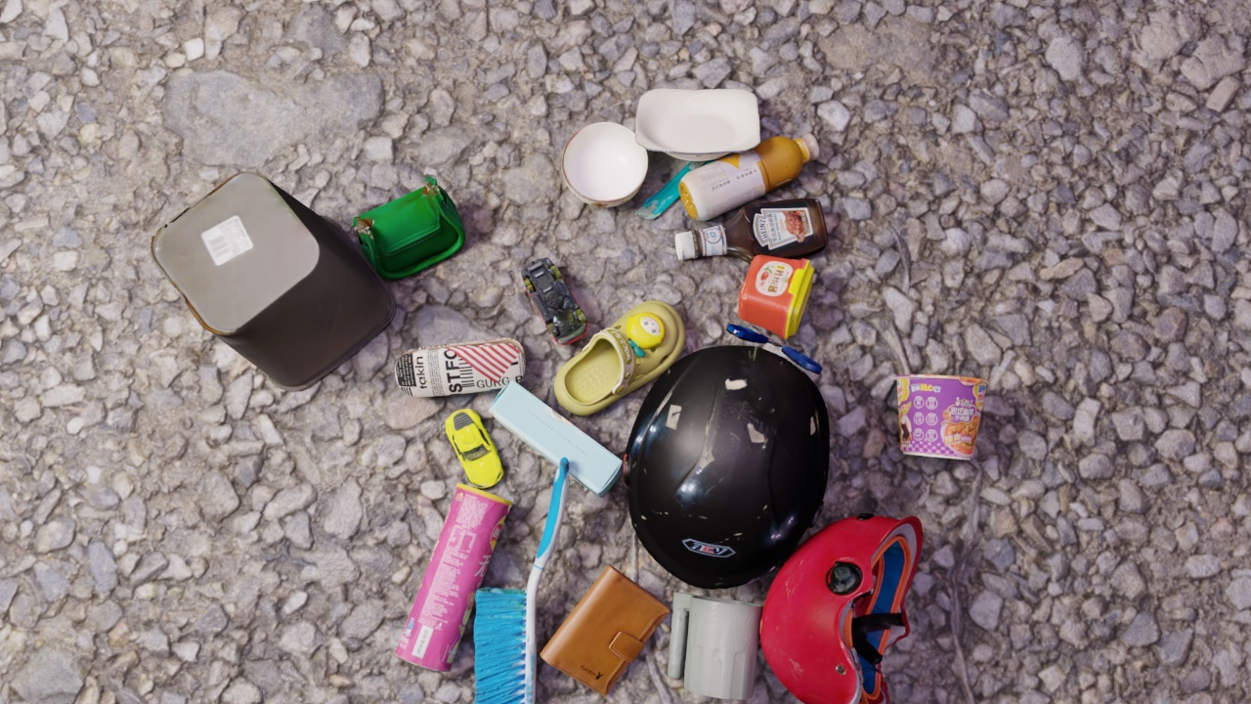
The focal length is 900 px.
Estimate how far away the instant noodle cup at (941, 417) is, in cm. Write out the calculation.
Edge pixels: (897, 410), (982, 410)
Physical size ≈ 10.4 cm
Size in pixels = 982 - 897 = 85 px
Distance = focal length × physical size / size in pixels = 900 × 10.4 / 85 = 110.1 cm
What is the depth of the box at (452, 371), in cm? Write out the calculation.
Edge pixels: (395, 375), (525, 360)
Physical size ≈ 16.8 cm
Size in pixels = √((525 - 395)² + (375 - 360)²) = 131 px
Distance = focal length × physical size / size in pixels = 900 × 16.8 / 131 = 115.4 cm
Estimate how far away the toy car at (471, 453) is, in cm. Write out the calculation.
Edge pixels: (456, 410), (493, 486)
Physical size ≈ 10.6 cm
Size in pixels = √((493 - 456)² + (486 - 410)²) = 85 px
Distance = focal length × physical size / size in pixels = 900 × 10.6 / 85 = 112.2 cm
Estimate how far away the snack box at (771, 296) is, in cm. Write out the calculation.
Edge pixels: (808, 259), (779, 336)
Physical size ≈ 10.5 cm
Size in pixels = √((808 - 779)² + (336 - 259)²) = 82 px
Distance = focal length × physical size / size in pixels = 900 × 10.5 / 82 = 115.2 cm
